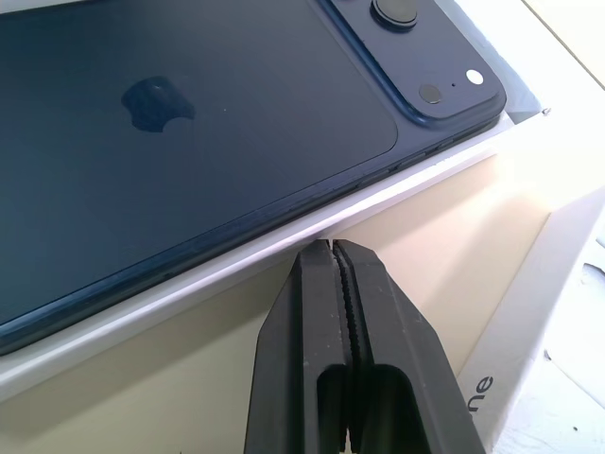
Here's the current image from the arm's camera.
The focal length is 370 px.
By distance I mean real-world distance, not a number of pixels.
From the point at column 268, row 350 to the point at column 181, row 224 it is 35 millimeters.
The point at column 413, row 280 lies at a distance from the point at column 457, row 200 of about 32 millimeters.
In this image, the depth of the point at column 457, row 200 is roughly 123 millimeters.
Along the camera's viewing axis, the point at column 426, row 101 is 106 millimeters out.
Seen from the camera, of the point at column 413, row 280 and the point at column 268, row 350 the further one is the point at column 413, row 280.
